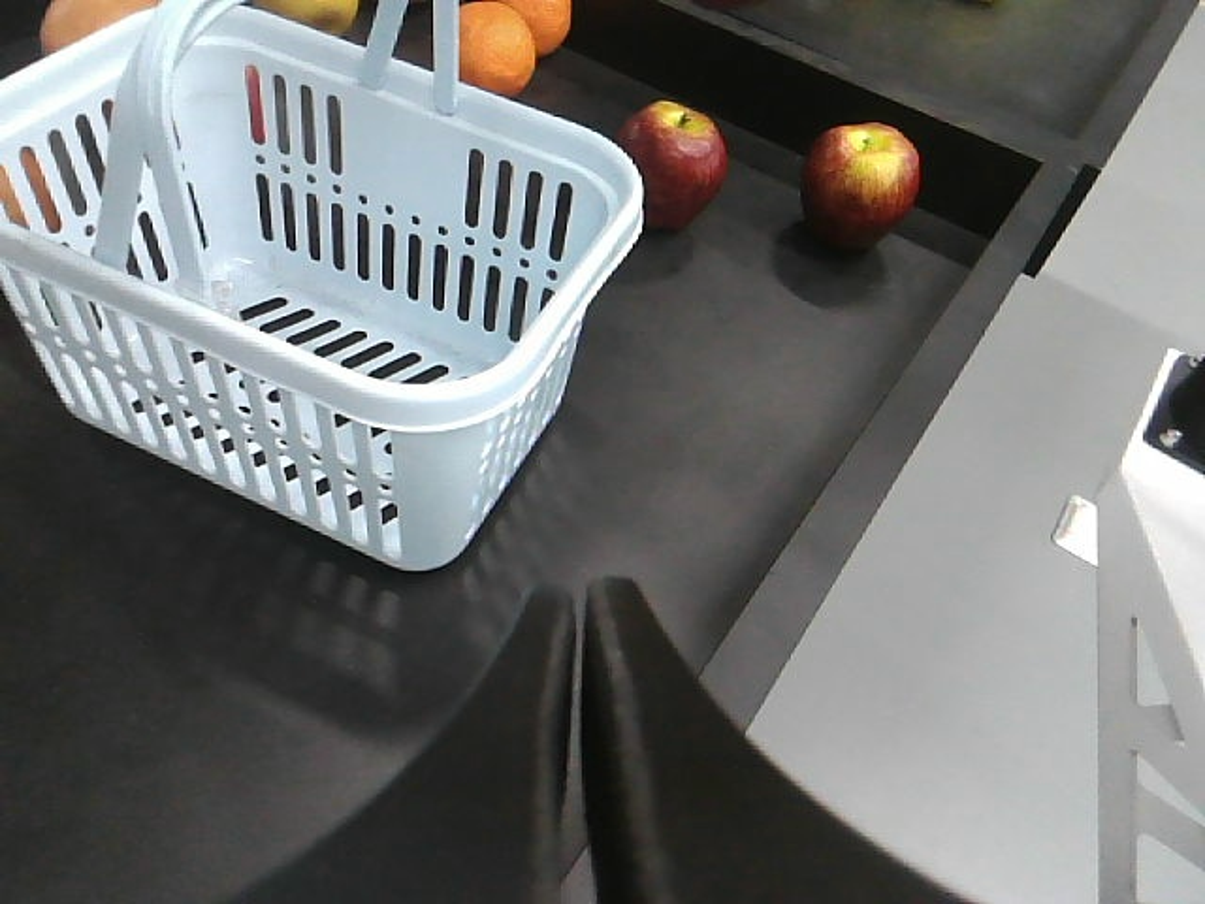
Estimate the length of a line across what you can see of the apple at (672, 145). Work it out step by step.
Real size ≈ 7.8 cm
Opposite edges: (657, 100), (695, 215)
Size in the image = √((695 - 657)² + (215 - 100)²) = 121 px
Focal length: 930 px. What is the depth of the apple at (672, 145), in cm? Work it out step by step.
Distance = focal length · real size / size in the image = 930 · 7.8 / 121 = 60.0 cm
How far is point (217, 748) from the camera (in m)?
0.381
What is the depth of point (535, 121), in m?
0.437
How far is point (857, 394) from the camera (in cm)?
56.7
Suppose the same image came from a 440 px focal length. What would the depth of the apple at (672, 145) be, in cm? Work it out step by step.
Distance = focal length · real size / size in the image = 440 · 7.8 / 121 = 28.4 cm
